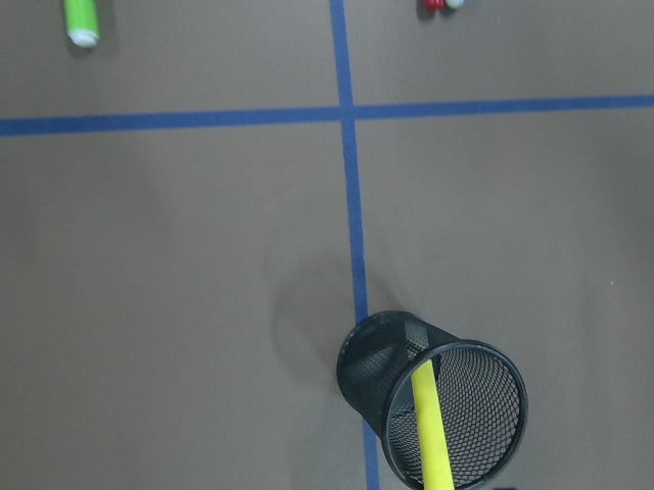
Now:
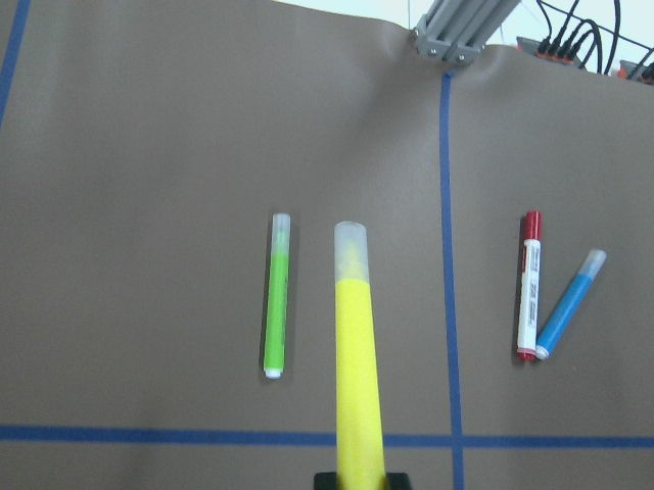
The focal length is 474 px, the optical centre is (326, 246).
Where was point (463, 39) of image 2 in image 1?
out of view
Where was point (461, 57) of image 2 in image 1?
out of view
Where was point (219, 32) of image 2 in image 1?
out of view
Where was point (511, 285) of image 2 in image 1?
out of view
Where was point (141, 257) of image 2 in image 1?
out of view
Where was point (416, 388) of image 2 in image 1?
[289, 51]
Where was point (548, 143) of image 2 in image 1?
out of view
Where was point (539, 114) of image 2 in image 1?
out of view
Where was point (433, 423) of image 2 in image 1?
[315, 92]
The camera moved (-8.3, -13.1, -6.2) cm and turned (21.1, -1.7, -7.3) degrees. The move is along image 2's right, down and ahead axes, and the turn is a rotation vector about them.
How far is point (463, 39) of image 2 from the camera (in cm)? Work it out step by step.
Match in image 1: out of view, so can't triangulate
Depth by eye ~ 45.6 cm
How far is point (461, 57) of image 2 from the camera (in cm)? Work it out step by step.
Match in image 1: out of view, so can't triangulate
Depth by eye ~ 47.7 cm
